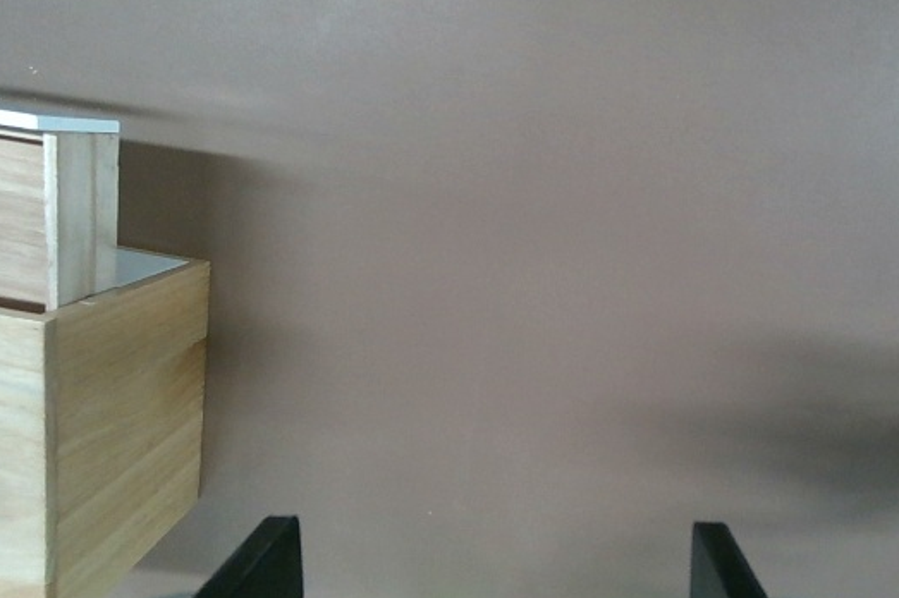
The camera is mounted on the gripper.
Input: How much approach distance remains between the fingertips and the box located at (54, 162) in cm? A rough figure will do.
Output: approx. 27 centimetres
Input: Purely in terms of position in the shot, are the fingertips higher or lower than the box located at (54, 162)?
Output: lower
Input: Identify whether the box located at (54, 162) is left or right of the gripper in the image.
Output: left
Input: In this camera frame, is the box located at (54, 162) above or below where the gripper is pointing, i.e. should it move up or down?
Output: up
